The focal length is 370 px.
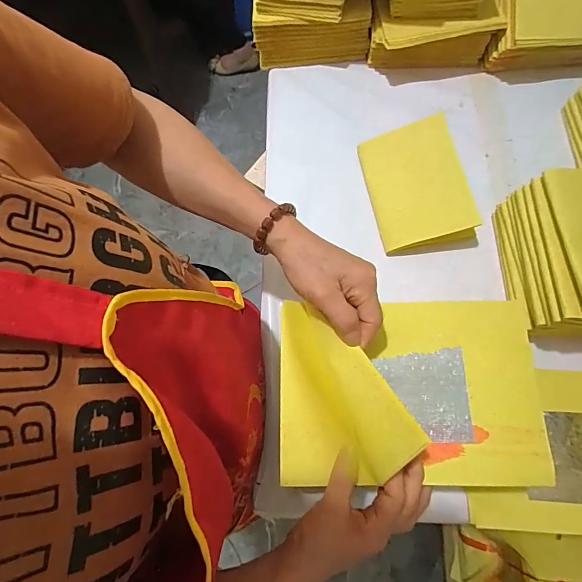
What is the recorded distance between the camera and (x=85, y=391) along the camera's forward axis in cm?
16.0

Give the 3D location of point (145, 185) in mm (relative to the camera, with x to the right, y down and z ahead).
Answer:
(-125, -91, 320)

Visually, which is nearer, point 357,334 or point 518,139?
point 357,334

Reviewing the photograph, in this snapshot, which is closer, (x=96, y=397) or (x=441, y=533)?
(x=96, y=397)

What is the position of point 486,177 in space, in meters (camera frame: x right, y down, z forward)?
(0.268, -0.156, 0.510)

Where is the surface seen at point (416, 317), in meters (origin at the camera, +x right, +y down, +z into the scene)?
(0.119, 0.025, 0.352)

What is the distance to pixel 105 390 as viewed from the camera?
0.167 metres

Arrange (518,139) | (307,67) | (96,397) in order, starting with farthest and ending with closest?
1. (307,67)
2. (518,139)
3. (96,397)

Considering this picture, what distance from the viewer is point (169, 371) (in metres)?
0.205

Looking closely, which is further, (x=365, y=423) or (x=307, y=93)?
(x=307, y=93)

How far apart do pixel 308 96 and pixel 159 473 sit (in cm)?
55.2

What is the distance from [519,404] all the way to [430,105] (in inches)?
17.19

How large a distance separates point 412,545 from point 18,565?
1347 mm

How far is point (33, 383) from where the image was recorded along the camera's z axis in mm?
144

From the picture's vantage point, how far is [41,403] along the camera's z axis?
0.479 ft

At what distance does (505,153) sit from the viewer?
0.520 m

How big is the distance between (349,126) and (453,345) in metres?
0.376

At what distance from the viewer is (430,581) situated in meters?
1.098

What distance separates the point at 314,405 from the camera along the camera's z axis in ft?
1.077

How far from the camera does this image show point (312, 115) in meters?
0.564

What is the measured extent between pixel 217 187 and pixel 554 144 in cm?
50.2

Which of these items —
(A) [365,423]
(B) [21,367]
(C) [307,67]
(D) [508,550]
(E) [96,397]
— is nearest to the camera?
(B) [21,367]

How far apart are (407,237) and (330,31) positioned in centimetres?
32.7
